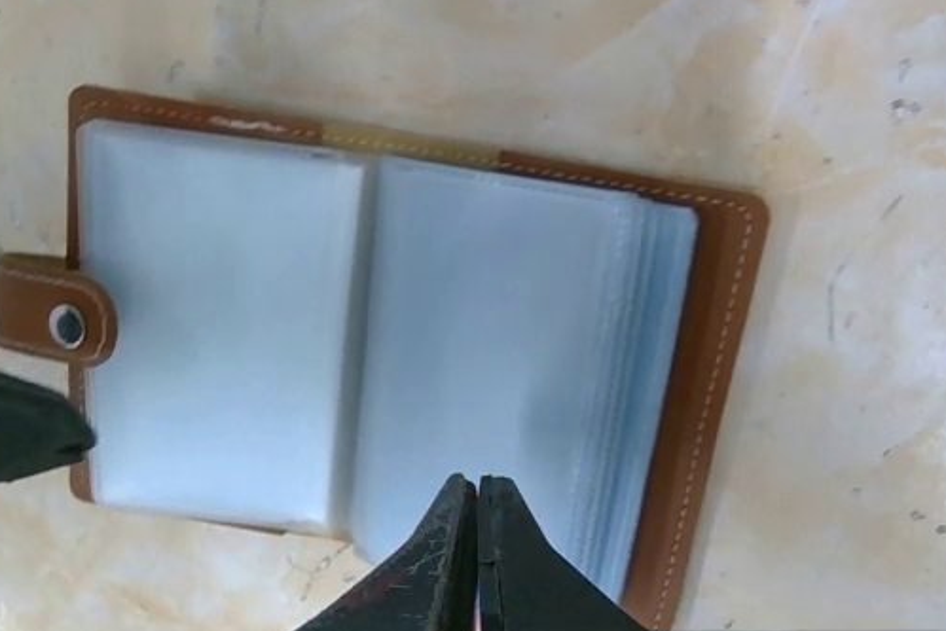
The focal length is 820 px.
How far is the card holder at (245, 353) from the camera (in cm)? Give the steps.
True size ~ 16.4 cm
Edge pixels: (5, 254), (719, 414)
Apparent size = sqrt((719 - 5)**2 + (414 - 254)**2) = 732 px
Depth = focal length * true size / apparent size = 820 * 16.4 / 732 = 18.4 cm
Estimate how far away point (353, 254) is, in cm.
18.2
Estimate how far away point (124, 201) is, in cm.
18.0
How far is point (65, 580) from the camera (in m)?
0.259
